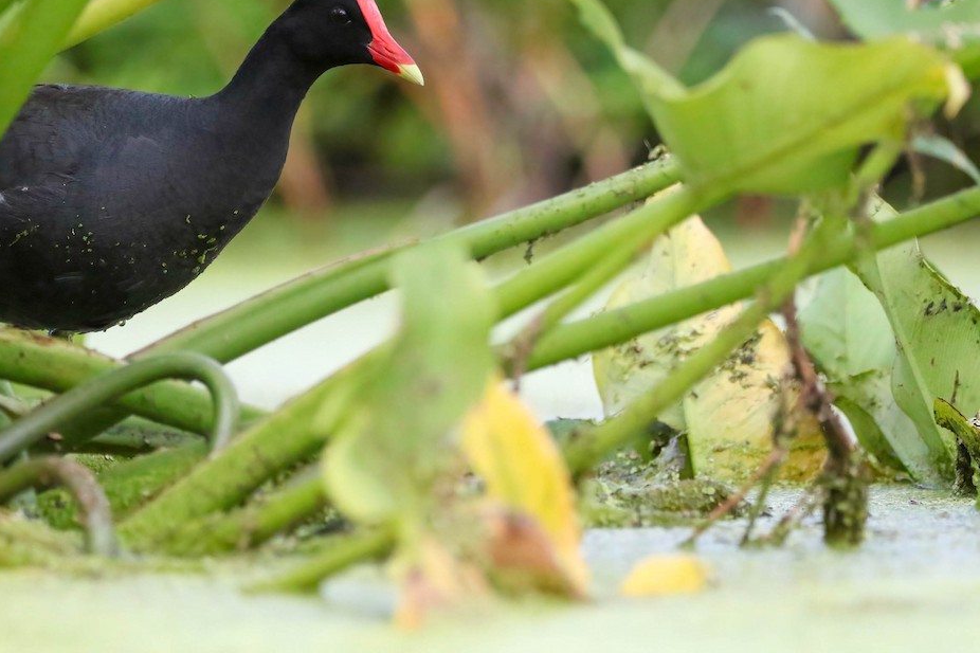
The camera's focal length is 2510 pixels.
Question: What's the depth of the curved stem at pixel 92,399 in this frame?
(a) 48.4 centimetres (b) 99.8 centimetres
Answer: (b) 99.8 centimetres

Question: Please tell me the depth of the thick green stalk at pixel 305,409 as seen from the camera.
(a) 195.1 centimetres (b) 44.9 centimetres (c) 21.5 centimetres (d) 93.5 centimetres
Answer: (d) 93.5 centimetres

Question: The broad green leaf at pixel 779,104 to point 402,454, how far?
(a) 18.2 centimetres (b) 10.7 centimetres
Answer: (a) 18.2 centimetres

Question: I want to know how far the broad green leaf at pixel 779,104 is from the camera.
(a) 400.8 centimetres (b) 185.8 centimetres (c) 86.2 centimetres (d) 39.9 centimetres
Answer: (c) 86.2 centimetres

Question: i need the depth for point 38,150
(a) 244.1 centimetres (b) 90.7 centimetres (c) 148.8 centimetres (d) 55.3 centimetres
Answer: (c) 148.8 centimetres

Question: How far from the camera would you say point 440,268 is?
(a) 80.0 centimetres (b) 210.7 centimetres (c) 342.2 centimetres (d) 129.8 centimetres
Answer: (a) 80.0 centimetres

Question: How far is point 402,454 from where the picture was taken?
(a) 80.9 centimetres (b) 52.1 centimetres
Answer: (a) 80.9 centimetres

